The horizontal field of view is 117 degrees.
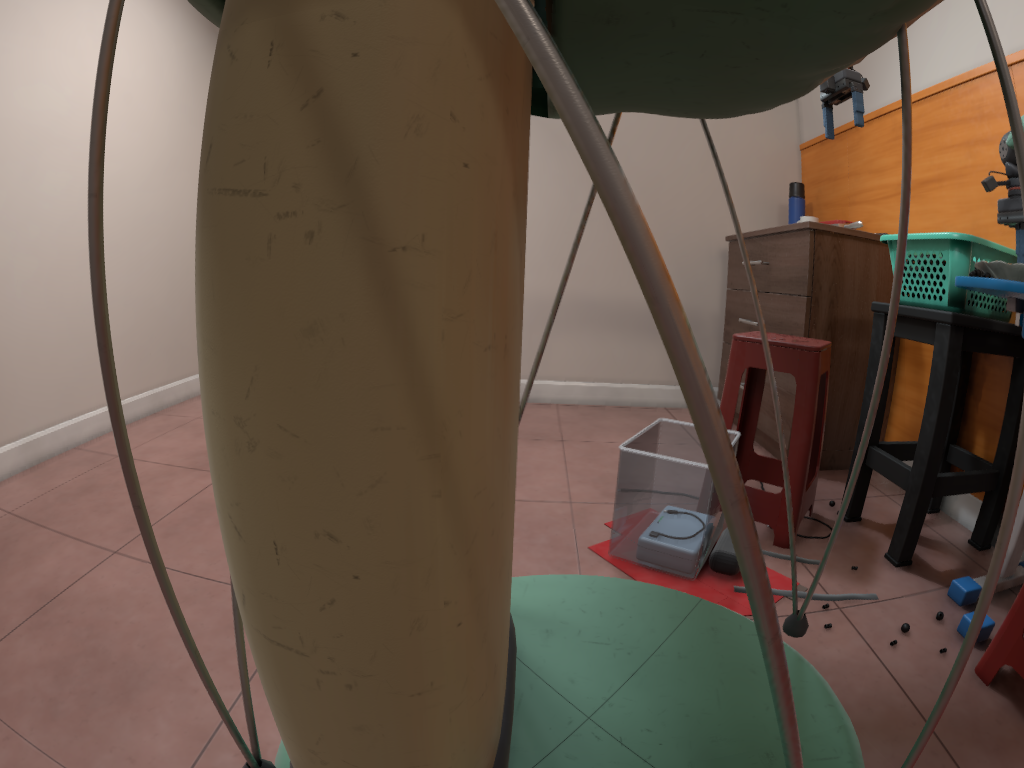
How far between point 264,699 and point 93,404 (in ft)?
5.172

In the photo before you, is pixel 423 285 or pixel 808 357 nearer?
pixel 423 285

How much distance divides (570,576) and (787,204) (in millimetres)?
2150

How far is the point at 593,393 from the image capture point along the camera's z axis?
220.0 centimetres

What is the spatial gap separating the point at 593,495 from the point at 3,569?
1458 mm

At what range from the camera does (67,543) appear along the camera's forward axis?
0.780 m

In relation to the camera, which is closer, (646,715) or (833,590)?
(646,715)

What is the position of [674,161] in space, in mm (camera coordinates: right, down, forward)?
(715, -978, 1976)

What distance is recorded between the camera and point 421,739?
182mm

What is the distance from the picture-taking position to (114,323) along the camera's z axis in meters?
1.534

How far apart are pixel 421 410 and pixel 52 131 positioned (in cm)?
197.6

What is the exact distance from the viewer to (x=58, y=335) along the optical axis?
1.239 m

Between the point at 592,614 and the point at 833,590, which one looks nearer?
the point at 592,614

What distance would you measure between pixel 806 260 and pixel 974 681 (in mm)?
1204

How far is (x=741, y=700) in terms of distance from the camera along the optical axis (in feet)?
1.105

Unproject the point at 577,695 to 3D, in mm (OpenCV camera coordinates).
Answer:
(55, 260, 360)

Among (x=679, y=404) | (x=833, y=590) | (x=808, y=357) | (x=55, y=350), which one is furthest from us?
(x=679, y=404)

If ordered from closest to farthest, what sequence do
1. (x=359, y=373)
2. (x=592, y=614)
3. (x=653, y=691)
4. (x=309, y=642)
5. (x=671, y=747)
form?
(x=359, y=373) → (x=309, y=642) → (x=671, y=747) → (x=653, y=691) → (x=592, y=614)

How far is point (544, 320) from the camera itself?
2158 mm

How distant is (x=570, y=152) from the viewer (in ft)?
6.552

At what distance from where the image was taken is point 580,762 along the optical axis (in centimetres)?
28.9

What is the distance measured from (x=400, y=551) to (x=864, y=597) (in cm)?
100.0

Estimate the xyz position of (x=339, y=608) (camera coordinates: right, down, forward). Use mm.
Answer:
(-62, 81, 161)
